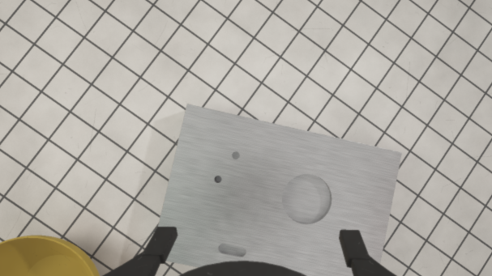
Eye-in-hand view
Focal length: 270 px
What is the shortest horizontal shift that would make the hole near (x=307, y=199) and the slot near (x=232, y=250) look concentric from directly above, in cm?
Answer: ~9 centimeters.
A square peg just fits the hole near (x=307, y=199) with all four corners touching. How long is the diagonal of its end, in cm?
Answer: ~5 centimeters.
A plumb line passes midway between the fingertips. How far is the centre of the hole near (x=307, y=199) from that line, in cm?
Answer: ~5 centimeters.
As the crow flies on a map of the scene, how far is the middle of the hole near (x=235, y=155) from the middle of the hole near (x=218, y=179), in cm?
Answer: ~3 centimeters.
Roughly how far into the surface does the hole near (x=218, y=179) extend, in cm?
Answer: ~1 centimeter.
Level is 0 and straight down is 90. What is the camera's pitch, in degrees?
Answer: ~86 deg.
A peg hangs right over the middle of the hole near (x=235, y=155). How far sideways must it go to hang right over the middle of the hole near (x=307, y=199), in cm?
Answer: ~8 centimeters.
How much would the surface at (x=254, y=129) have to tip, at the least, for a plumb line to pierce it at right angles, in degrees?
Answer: ~0 deg.
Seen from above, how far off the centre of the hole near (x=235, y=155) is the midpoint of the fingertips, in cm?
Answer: ~5 centimeters.
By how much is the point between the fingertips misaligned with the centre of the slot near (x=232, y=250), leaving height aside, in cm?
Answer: ~5 centimeters.
